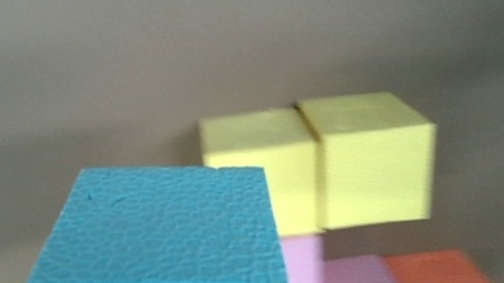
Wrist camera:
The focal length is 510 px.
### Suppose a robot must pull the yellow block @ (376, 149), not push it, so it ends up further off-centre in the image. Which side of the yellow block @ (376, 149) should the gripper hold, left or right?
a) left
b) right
b

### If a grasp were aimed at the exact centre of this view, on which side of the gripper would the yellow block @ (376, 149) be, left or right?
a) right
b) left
a

